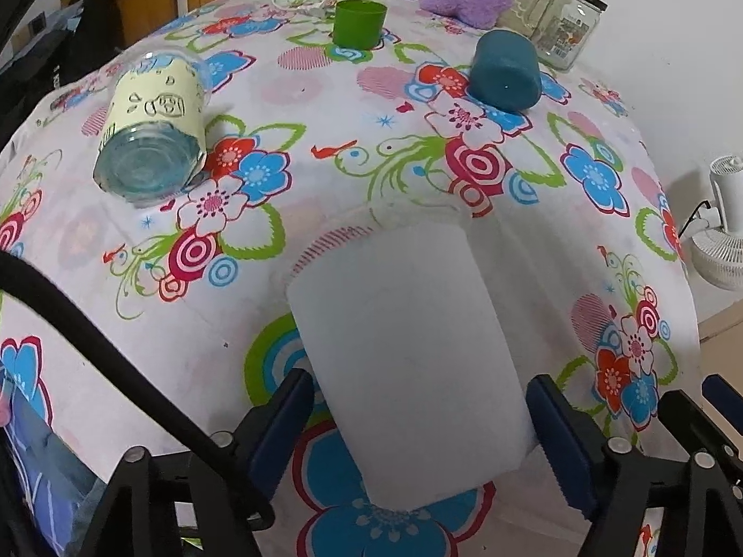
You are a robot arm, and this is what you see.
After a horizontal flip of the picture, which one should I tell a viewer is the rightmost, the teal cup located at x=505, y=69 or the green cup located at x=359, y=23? the green cup
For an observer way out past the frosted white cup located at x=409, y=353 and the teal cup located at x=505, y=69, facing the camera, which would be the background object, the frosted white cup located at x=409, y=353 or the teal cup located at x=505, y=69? the frosted white cup
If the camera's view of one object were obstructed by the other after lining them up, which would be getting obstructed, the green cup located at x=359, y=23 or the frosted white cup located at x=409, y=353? the green cup
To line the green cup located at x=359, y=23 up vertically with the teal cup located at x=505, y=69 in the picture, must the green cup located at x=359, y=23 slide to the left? no
